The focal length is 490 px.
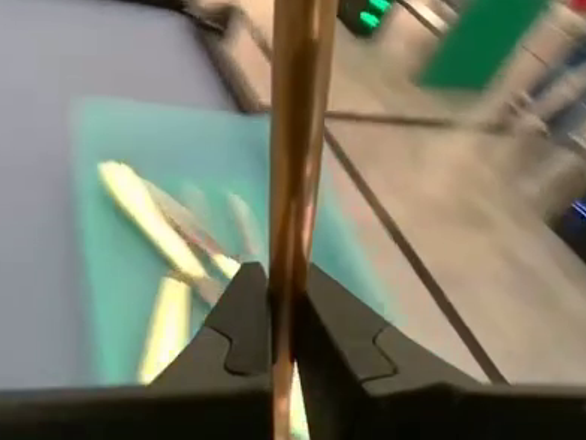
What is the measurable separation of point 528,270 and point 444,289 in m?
0.581

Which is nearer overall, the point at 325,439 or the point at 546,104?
the point at 325,439

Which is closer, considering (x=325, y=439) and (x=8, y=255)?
(x=325, y=439)

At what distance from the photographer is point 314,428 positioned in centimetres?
8.2

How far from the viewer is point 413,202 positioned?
221.6 centimetres

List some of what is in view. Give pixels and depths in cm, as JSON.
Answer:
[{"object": "copper-gold spoon", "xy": [295, 121], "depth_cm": 7.4}]

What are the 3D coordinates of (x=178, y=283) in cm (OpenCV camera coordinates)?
(-8.1, 4.5, 33.7)

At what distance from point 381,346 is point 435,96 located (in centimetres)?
328.5

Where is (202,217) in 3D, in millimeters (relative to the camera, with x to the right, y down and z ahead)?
(-75, -2, 395)

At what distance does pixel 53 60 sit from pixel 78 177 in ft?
0.525

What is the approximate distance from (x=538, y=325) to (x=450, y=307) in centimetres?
41.9

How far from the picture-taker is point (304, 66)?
7.0 centimetres

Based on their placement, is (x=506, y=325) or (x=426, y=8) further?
(x=426, y=8)

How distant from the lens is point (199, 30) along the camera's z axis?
0.595 meters

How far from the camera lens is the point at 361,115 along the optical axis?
100.60 inches

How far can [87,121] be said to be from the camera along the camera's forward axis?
0.336 metres

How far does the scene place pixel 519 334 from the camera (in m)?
1.924

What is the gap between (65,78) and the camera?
17.12 inches
